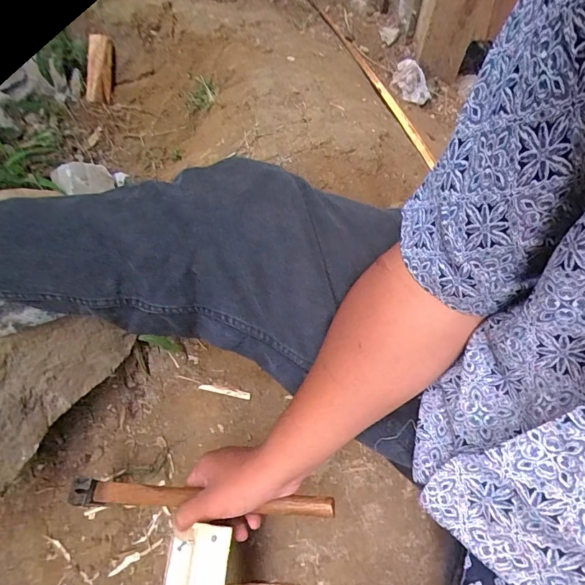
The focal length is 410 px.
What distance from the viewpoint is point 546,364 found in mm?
256

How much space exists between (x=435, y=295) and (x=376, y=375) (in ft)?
0.255

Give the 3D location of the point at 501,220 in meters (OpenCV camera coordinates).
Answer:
(0.126, -0.044, 0.251)

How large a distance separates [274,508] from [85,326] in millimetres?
304

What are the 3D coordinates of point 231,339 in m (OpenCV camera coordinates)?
(-0.064, 0.050, 0.436)

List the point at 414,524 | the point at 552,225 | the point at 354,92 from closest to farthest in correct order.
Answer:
the point at 552,225 < the point at 414,524 < the point at 354,92

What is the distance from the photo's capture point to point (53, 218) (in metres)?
0.422

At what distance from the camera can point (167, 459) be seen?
21.53 inches

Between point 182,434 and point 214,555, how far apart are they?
223 mm

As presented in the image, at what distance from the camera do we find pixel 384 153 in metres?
0.774

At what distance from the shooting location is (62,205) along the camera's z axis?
0.434 meters

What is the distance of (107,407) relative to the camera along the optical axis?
0.584 metres

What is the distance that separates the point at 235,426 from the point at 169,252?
29.4cm

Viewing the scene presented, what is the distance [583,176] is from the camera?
22.2 cm

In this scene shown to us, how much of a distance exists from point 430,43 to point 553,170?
98.1 centimetres

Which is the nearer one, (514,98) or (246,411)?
(514,98)

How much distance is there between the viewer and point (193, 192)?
39.2 cm

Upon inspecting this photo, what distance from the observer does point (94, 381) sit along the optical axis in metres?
0.521

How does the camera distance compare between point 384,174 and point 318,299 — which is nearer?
point 318,299

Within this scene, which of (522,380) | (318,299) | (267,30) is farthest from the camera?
(267,30)

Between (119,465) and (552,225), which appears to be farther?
(119,465)

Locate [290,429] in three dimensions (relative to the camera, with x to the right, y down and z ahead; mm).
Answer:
(-2, 122, 369)

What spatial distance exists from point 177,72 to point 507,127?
89.8cm
